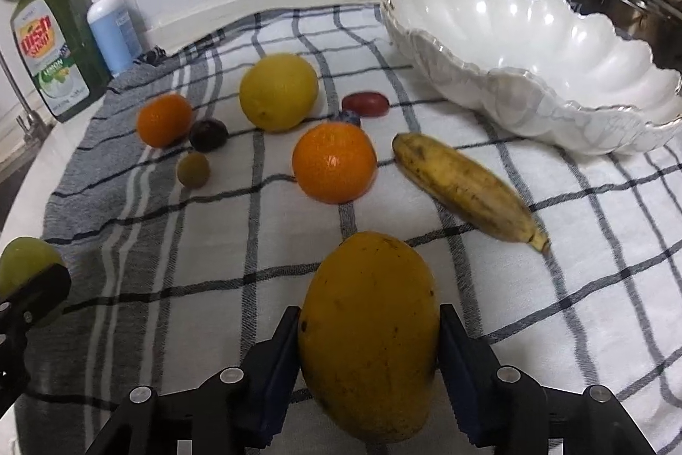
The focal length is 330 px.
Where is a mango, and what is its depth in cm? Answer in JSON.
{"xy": [368, 330], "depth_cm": 9.3}
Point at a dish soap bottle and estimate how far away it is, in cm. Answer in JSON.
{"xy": [128, 49], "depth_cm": 31.3}
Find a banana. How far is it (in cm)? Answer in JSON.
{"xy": [441, 171], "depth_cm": 16.3}
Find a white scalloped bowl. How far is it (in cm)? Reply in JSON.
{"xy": [552, 73], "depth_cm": 27.0}
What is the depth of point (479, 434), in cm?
6.0
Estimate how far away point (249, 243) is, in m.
0.17
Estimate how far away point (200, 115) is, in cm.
24.7
